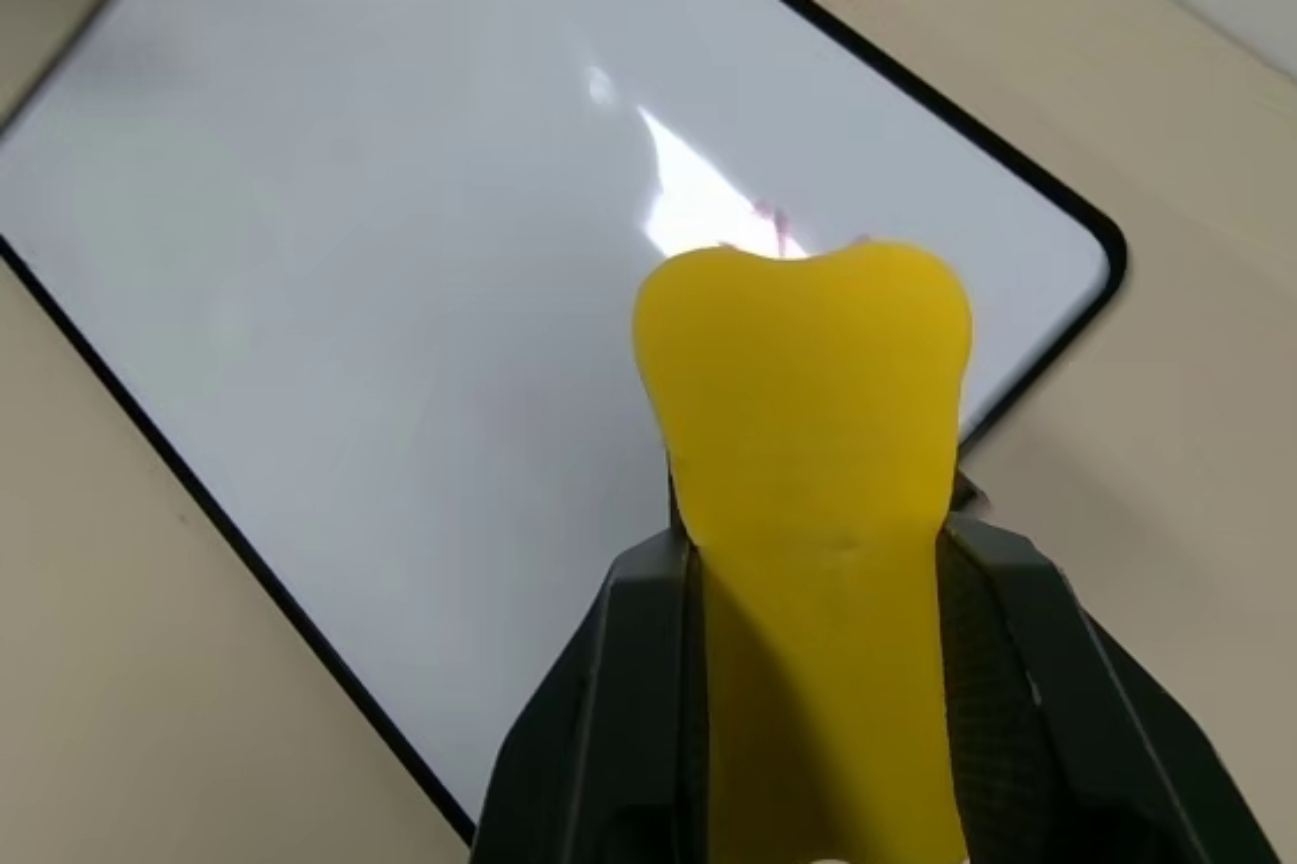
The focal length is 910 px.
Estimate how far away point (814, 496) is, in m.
0.10
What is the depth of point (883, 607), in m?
0.09
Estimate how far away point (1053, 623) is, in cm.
7.2
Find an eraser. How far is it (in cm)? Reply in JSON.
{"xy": [807, 609], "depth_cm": 9.4}
